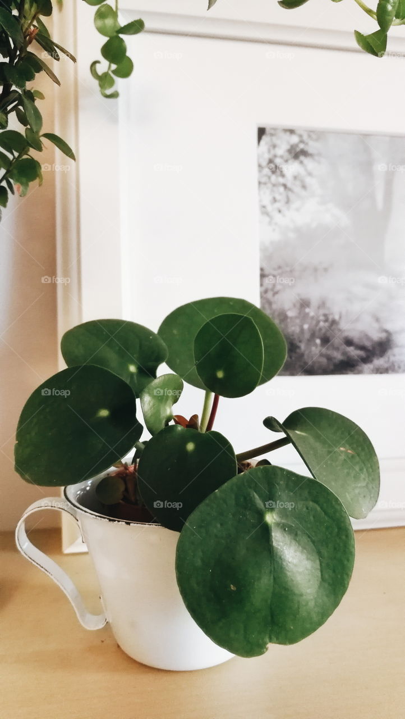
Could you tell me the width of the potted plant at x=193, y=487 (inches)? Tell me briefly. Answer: Just about 6.6 inches.
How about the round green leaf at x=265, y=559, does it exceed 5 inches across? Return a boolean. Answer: false
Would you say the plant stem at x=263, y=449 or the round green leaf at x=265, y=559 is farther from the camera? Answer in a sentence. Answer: The plant stem is deeper.
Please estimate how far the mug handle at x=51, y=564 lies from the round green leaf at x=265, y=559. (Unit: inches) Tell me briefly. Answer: approx 5.1 inches
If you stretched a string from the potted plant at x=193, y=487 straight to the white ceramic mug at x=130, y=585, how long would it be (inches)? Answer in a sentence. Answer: It comes to 2.6 inches.
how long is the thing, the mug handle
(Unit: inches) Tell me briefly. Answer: Estimated 2.7 inches.
